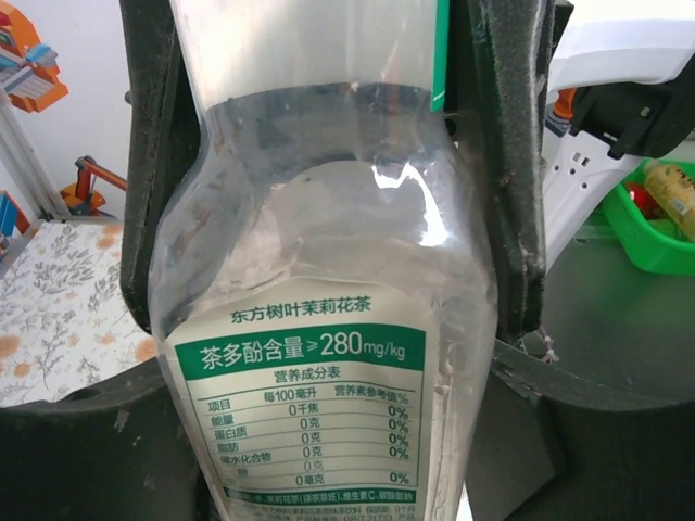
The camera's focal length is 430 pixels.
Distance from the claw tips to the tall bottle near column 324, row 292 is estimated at 3.6 inches.
